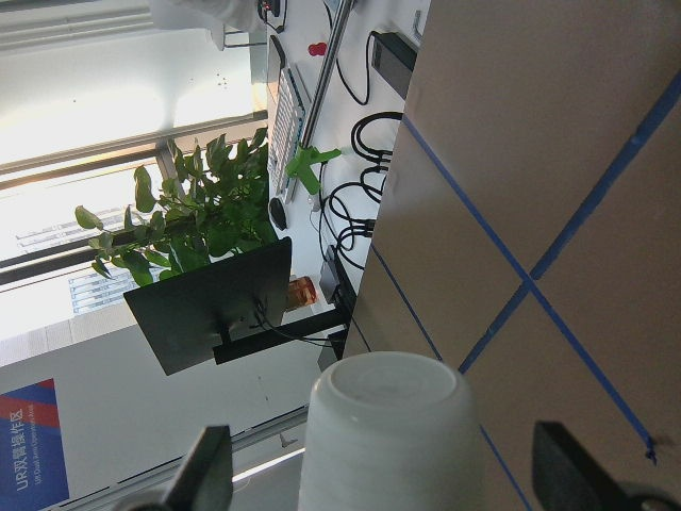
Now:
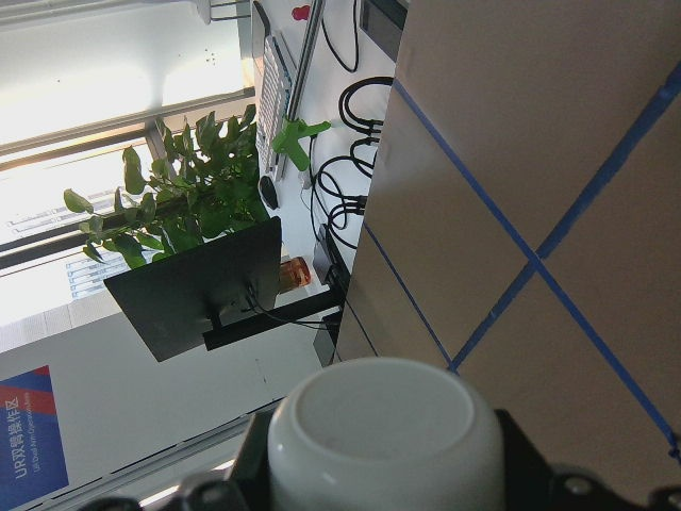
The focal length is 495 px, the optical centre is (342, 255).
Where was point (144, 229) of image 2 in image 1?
[152, 246]
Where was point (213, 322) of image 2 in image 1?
[222, 336]
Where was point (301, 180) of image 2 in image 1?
[311, 203]
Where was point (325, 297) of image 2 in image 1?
[330, 315]
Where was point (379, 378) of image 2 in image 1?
[397, 358]
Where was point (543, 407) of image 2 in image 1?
[536, 417]
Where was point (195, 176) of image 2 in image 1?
[204, 196]
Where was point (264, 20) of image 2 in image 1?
[280, 53]
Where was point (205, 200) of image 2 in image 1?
[213, 220]
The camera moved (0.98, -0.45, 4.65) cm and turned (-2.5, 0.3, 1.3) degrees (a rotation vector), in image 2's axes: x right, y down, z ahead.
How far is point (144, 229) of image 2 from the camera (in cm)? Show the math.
Match in image 1: (152, 246)
Lens distortion: small
Without the rotation = (152, 246) rotated by (2.5, -0.3, -1.3) degrees = (148, 229)
Parallax in x = 148 - 144 = 4 px, too small to triangulate
Depth ≈ 288.7 cm
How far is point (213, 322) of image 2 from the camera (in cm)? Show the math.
Match in image 1: (222, 336)
Lens distortion: small
Without the rotation = (222, 336) rotated by (2.5, -0.3, -1.3) degrees = (222, 317)
Parallax in x = 222 - 213 = 9 px, too small to triangulate
Depth ≈ 107.5 cm
